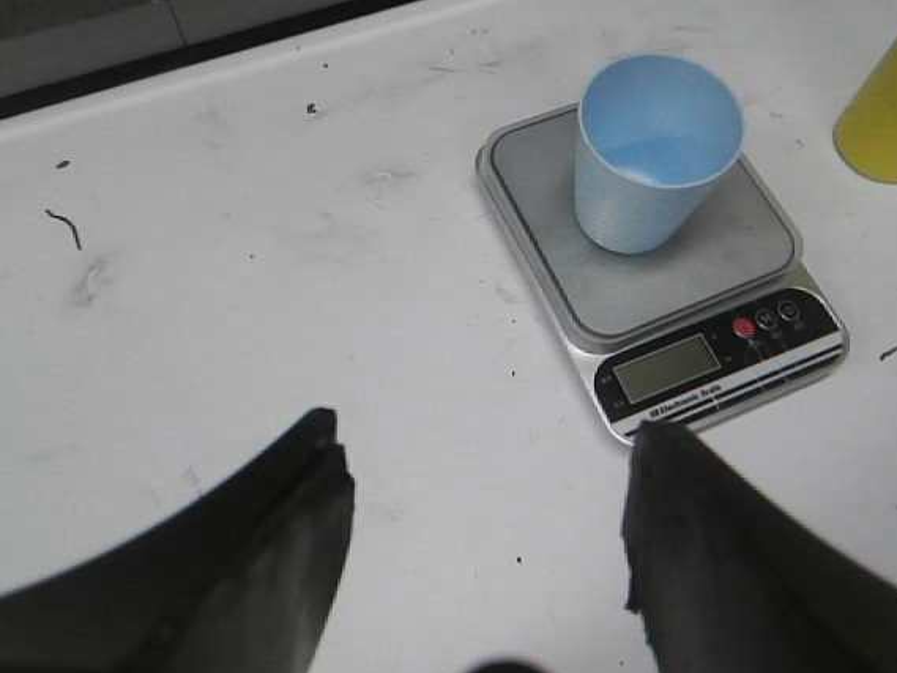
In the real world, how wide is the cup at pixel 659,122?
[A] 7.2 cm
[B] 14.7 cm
[A]
